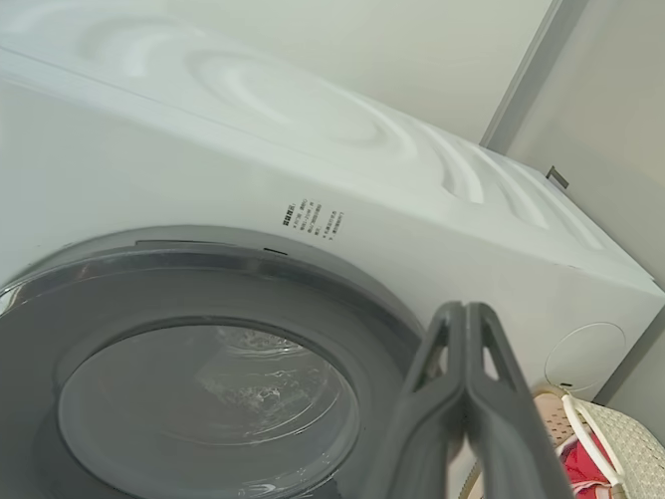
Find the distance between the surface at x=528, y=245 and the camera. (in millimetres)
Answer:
454 mm, roughly.
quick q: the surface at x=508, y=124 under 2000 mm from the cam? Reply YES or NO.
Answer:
YES
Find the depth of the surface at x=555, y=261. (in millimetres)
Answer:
Approximately 448 mm.
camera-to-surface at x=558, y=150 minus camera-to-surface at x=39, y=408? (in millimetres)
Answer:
The surface at x=558, y=150 sits 324 mm further back.
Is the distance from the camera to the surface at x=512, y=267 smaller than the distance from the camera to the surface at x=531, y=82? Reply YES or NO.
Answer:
YES
